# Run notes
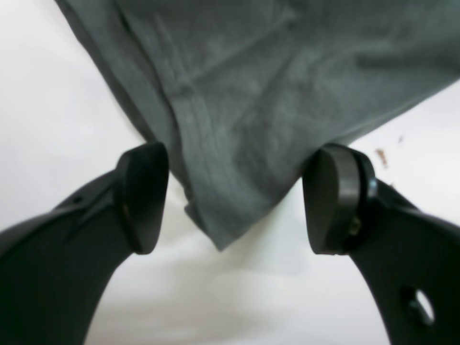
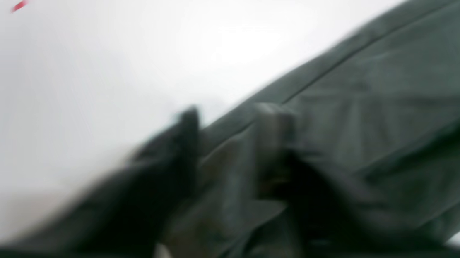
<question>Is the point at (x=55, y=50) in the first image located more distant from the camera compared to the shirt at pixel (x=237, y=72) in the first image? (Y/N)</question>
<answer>Y</answer>
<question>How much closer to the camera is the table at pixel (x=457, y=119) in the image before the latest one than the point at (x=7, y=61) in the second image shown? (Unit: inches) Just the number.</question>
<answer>5.7</answer>
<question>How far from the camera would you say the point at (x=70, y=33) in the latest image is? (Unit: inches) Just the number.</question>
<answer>8.9</answer>
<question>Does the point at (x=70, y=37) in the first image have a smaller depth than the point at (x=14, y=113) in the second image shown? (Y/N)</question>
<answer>Y</answer>
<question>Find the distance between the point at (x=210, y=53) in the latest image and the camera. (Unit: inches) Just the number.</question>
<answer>7.2</answer>
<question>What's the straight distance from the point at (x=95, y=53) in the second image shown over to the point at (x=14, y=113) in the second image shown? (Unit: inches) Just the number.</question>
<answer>4.9</answer>
